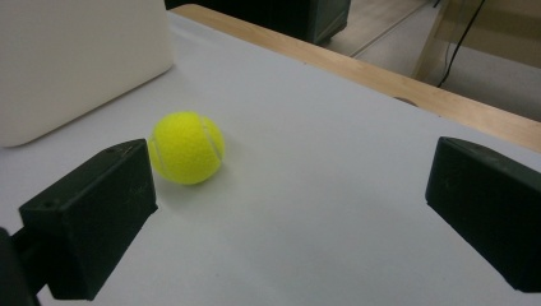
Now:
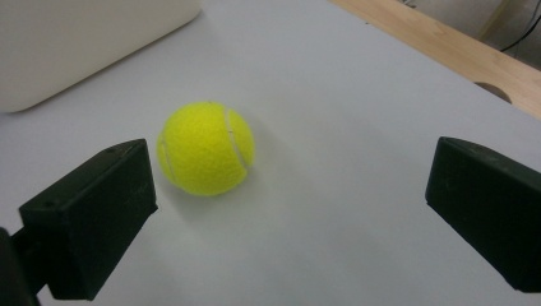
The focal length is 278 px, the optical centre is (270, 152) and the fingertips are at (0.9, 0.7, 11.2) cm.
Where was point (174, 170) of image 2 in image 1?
[162, 158]
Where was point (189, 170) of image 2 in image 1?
[175, 155]
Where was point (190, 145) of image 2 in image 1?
[175, 137]
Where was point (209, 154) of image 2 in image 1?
[190, 142]
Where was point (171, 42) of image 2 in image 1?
[150, 87]
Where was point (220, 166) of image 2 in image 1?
[198, 151]
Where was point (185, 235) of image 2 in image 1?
[171, 219]
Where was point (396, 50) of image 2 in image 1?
[329, 79]
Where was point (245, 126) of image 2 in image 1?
[216, 126]
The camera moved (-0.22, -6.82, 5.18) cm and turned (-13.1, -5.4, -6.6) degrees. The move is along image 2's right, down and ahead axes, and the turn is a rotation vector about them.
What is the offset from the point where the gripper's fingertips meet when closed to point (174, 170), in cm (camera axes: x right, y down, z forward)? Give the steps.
Match in image 1: (162, 158)
Lens distortion: small
Without the rotation = (162, 158) rotated by (13.1, 5.4, 6.6) degrees = (193, 83)
Disparity in y = 83 - 170 = -87 px
Pixels from centre = 83 - 152 = -69 px
Depth = (focal length · move down - pixels from centre · move ahead) / disparity = (278 · (-6.82) - (-69) · 5.18) / (-87) = (-1895.96 - (-357.42)) / (-87) = -1538.54 / (-87) = 17.7 cm
Right of the camera = (x - centre x) · depth / focal length = (174 - 270) · 17.7 / 278 = -6.1 cm
Down from the camera = (y - centre y) · depth / focal length = (170 - 152) · 17.7 / 278 = 1.1 cm
Offset = (right, down, depth) - fingertips = (-6.1, 1.1, 17.7) - (0.9, 0.7, 11.2) = (-7.0, 0.4, 6.5) cm
Between the fingers? no
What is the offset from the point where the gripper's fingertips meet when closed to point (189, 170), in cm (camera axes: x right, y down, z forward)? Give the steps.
Match in image 1: (175, 155)
Lens distortion: small
Without the rotation = (175, 155) rotated by (13.1, 5.4, 6.6) degrees = (205, 82)
Disparity in y = 82 - 170 = -88 px
Pixels from centre = 82 - 152 = -70 px
Depth = (focal length · move down - pixels from centre · move ahead) / disparity = (278 · (-6.82) - (-70) · 5.18) / (-88) = (-1895.96 - (-362.6)) / (-88) = -1533.36 / (-88) = 17.4 cm
Right of the camera = (x - centre x) · depth / focal length = (189 - 270) · 17.4 / 278 = -5.1 cm
Down from the camera = (y - centre y) · depth / focal length = (170 - 152) · 17.4 / 278 = 1.1 cm
Offset = (right, down, depth) - fingertips = (-5.1, 1.1, 17.4) - (0.9, 0.7, 11.2) = (-6.0, 0.4, 6.2) cm
Between the fingers? no
